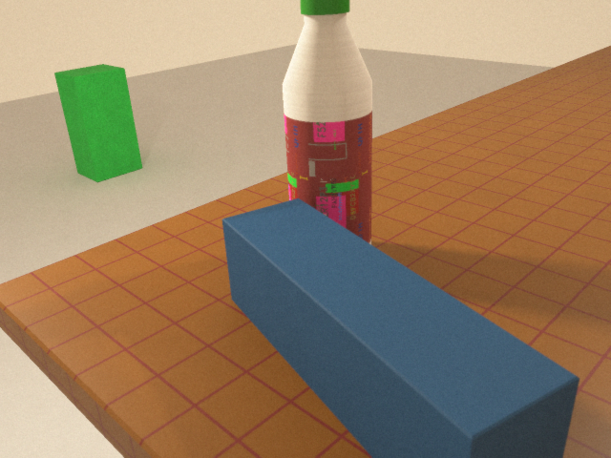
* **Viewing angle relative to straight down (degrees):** 64
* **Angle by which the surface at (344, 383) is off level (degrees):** 90
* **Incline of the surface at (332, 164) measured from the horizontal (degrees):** 90
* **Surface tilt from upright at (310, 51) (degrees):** 24
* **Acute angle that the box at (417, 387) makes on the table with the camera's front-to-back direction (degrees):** 29
